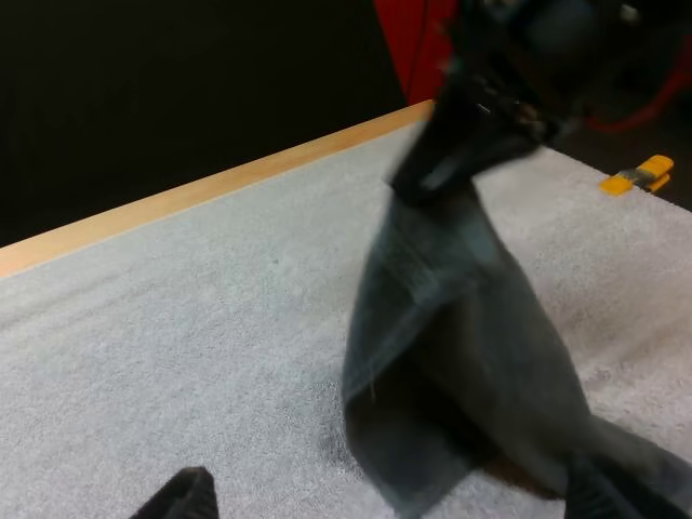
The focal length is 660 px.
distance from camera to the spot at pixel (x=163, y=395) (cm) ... 47.4
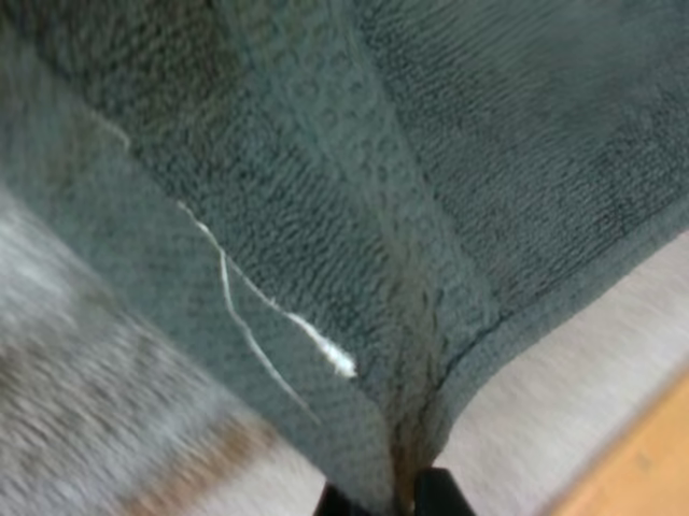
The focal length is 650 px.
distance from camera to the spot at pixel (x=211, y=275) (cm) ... 10.5
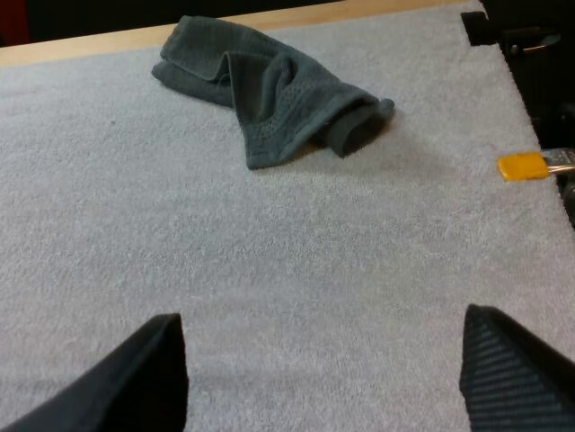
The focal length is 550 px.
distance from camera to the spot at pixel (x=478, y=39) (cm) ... 57.1
